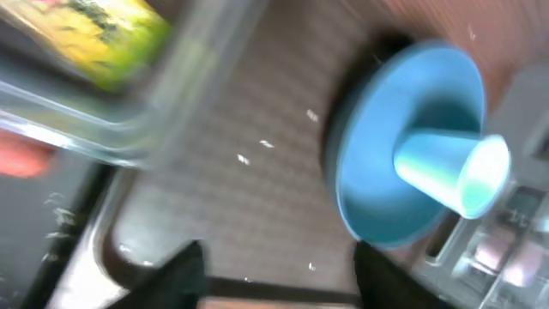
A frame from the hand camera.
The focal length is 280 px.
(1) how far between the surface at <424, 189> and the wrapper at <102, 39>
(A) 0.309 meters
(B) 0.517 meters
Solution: A
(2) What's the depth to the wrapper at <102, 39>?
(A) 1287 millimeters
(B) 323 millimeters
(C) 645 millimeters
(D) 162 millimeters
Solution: D
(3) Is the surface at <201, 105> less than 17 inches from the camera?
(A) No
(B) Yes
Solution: B
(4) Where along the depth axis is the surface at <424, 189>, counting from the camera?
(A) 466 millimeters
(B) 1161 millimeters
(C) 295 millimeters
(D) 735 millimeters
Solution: C
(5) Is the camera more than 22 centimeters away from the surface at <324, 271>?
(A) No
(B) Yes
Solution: B
